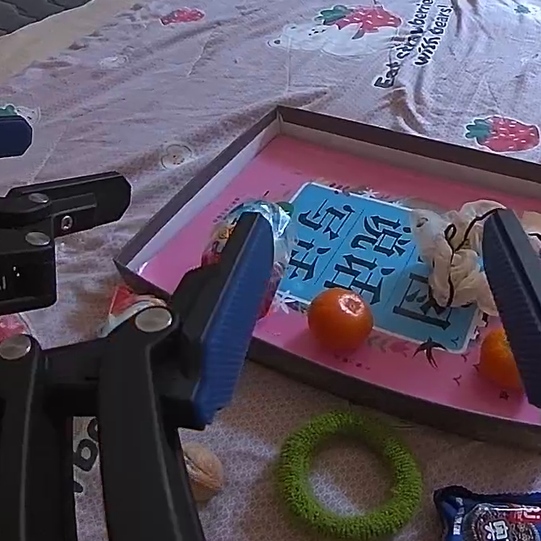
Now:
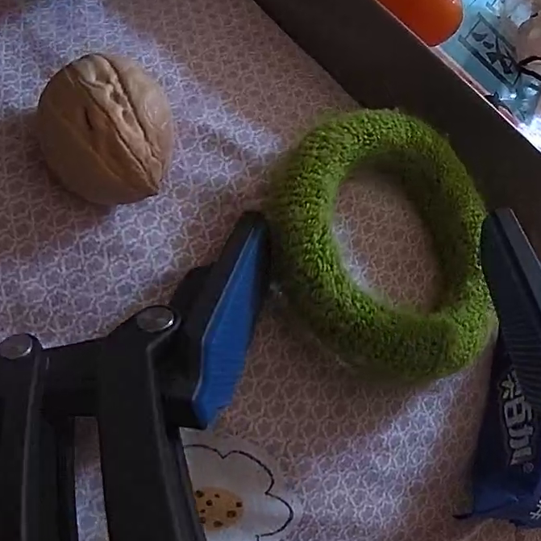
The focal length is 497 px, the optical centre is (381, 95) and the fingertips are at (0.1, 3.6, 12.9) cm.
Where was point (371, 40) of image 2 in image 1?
[313, 371]
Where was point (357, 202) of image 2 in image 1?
[330, 459]
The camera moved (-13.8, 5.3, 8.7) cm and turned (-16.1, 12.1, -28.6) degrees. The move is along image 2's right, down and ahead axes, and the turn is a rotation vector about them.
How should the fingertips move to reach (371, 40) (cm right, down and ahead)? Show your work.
Same point in image 1: (313, 371)
Lens distortion: too large to triangulate
Depth ≈ 16.2 cm
Right of the camera = (x − centre x) × depth ÷ focal length = (371 − 381) × 16.2 ÷ 497 = -0.3 cm
Down from the camera = (y − centre y) × depth ÷ focal length = (40 − 95) × 16.2 ÷ 497 = -1.8 cm
From the fingertips = (right, down, depth) − fingertips = (-0.3, -1.8, 16.2) − (0.1, 3.6, 12.9) = (-0.4, -5.4, 3.3) cm
If I closed now, would that point be between the fingertips? no
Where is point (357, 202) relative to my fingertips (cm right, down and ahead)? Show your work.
Same point in image 1: (330, 459)
Lens distortion: too large to triangulate
Depth ≈ 14.3 cm
Right of the camera = (x − centre x) × depth ÷ focal length = (357 − 381) × 14.3 ÷ 497 = -0.7 cm
Down from the camera = (y − centre y) × depth ÷ focal length = (202 − 95) × 14.3 ÷ 497 = 3.1 cm
From the fingertips = (right, down, depth) − fingertips = (-0.7, 3.1, 14.3) − (0.1, 3.6, 12.9) = (-0.8, -0.5, 1.4) cm
If I closed now, would that point be between the fingertips? maybe
